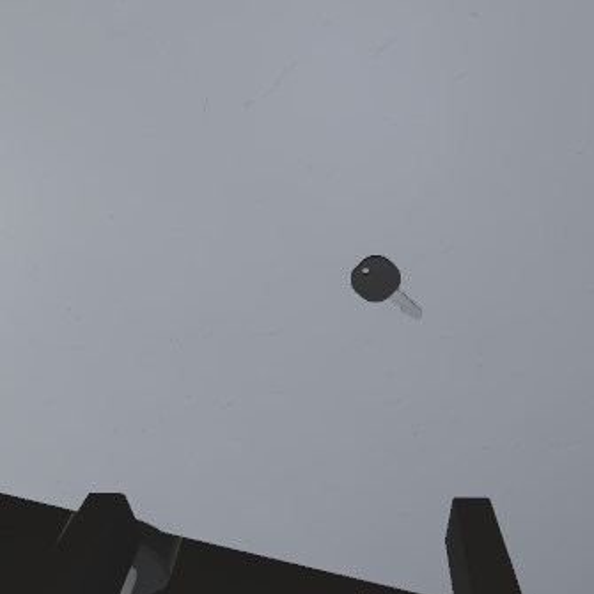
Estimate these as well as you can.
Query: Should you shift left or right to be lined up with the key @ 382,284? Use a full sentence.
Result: To reach the key @ 382,284, the hand has to go right.
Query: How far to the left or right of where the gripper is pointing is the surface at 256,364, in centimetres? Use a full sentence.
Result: I need to move sideways to line up with the surface at 256,364, and the move is 4.3 centimetres to the left.
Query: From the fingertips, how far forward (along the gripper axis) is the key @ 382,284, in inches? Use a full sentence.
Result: Ignoring sideways offset, the key @ 382,284 is ahead of the fingertips along the gripper's pointing direction by 5.7 inches.
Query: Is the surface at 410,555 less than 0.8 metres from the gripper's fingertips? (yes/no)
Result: Yes
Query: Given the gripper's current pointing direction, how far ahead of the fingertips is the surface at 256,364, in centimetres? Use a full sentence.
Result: The gripper's remaining advance to be level with the surface at 256,364 is 14.4 centimetres.
